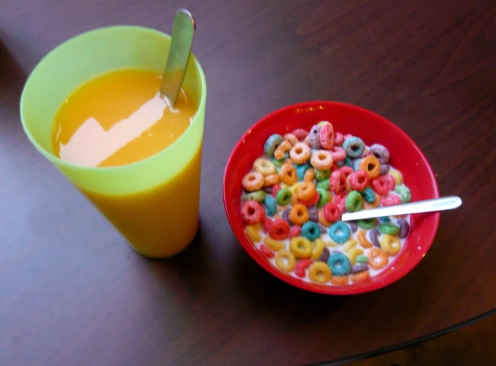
distance from the bowl rim near <302, 282> to the red bowl near <369, 135> (cm) = 14.5
closer: the red bowl near <369, 135> or the green plastic cup near <141, 183> = green plastic cup
pixel <325, 85> → the green plastic cup near <141, 183> length (cm) = 24.2
line length pixel <360, 165> to pixel <305, 125> (cm) = 5.7
farther target (pixel <305, 125>, the bowl rim near <302, 282>) = pixel <305, 125>
